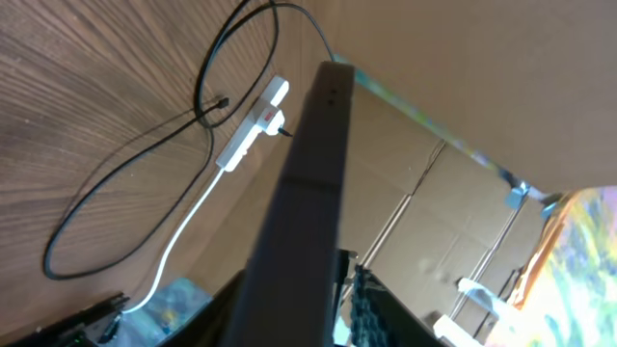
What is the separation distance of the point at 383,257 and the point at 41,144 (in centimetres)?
90.1

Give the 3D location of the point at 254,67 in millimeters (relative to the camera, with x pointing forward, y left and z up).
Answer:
(492, 86, 167)

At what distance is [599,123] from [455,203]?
1.471 feet

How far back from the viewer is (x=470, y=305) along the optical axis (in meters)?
0.96

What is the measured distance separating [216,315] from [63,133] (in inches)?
10.01

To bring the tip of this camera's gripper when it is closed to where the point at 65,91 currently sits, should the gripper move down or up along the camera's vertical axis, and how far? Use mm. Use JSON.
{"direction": "up", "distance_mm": 93}

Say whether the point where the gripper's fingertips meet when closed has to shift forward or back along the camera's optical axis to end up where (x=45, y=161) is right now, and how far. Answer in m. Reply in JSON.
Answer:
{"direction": "forward", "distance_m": 0.147}

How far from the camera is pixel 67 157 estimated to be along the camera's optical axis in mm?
259

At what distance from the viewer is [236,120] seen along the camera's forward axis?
0.56m

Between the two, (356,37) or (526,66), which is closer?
(526,66)

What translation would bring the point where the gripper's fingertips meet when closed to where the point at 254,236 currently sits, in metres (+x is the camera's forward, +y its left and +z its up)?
(0.879, 0.168, -0.161)

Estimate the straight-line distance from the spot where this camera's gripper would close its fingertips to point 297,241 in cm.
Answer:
3.8

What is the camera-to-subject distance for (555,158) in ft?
2.50

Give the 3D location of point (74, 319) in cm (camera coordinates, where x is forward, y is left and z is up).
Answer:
(42.6, 32.3, -20.0)

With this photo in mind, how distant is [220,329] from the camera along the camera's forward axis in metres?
0.06

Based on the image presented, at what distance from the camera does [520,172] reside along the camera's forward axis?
0.92 meters

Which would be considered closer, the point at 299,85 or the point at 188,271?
the point at 299,85

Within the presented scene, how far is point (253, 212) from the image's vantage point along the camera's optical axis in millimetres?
981

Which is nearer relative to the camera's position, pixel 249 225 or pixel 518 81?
pixel 518 81

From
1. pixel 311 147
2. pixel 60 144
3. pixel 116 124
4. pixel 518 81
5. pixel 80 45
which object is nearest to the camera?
pixel 311 147

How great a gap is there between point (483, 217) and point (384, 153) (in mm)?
370

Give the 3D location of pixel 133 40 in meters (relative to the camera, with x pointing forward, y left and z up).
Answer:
(0.248, 0.141, 0.107)

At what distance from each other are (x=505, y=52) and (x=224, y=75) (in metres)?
0.52

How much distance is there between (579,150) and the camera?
2.254ft

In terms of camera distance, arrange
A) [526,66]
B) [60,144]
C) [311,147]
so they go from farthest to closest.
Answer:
[526,66] → [60,144] → [311,147]

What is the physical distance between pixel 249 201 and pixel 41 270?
66.9 cm

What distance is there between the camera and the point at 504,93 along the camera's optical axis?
67.4 cm
